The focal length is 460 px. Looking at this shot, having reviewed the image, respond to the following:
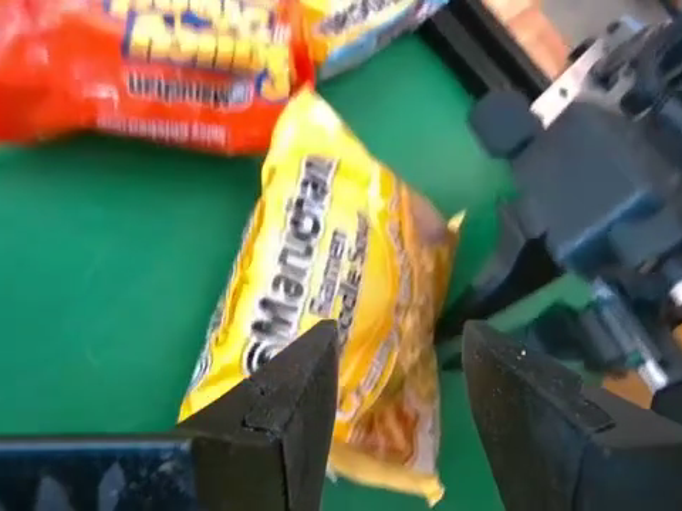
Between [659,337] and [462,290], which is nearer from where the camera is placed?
[659,337]

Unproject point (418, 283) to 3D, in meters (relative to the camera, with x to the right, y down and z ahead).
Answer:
(0.034, 0.012, 0.200)

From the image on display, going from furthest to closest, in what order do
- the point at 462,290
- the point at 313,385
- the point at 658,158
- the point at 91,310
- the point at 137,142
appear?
the point at 462,290 → the point at 137,142 → the point at 91,310 → the point at 658,158 → the point at 313,385

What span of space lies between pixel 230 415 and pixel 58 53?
16.6 cm

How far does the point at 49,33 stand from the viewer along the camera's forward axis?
0.552ft

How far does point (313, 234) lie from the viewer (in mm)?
171

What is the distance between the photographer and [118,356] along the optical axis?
171mm

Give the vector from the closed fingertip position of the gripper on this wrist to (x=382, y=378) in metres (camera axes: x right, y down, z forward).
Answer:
(0.001, 0.027, 0.065)

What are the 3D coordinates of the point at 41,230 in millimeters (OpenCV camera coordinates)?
(-112, -9, 176)

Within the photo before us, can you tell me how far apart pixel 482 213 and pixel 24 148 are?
231mm

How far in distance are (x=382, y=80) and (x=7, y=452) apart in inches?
11.15

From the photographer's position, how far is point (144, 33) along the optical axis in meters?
0.179

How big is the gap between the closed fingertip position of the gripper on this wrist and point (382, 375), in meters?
0.070

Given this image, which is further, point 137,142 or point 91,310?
point 137,142

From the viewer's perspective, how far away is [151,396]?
17.0 cm

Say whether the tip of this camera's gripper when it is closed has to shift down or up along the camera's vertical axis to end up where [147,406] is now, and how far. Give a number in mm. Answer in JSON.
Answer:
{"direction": "down", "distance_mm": 35}

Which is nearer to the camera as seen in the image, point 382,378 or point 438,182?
point 382,378

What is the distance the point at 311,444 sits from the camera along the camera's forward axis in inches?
2.98

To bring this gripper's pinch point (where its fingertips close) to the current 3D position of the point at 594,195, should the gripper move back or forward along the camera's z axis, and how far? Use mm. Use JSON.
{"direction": "forward", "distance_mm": 33}

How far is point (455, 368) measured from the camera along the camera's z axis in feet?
0.757

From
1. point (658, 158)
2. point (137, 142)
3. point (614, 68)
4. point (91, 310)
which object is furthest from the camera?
point (614, 68)

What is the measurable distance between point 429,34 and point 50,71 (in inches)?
9.42

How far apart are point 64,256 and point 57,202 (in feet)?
0.074

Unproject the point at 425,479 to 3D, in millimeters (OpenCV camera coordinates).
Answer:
(35, 92, 186)

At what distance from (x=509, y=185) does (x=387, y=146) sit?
0.092 m

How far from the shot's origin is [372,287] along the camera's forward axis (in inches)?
6.96

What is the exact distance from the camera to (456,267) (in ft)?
0.842
